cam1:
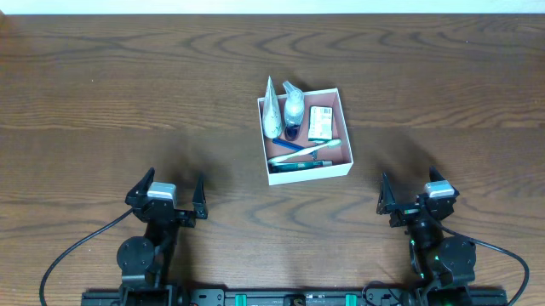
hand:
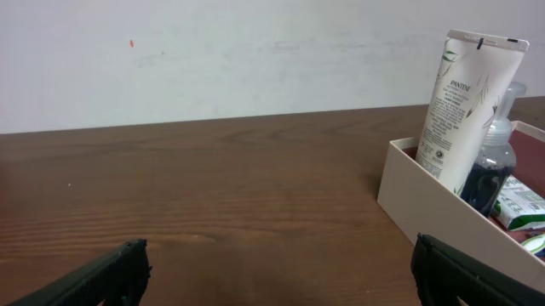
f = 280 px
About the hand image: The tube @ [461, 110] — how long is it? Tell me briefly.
Looks like 5.0 inches.

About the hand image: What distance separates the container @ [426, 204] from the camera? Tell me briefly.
Its depth is about 10.7 inches.

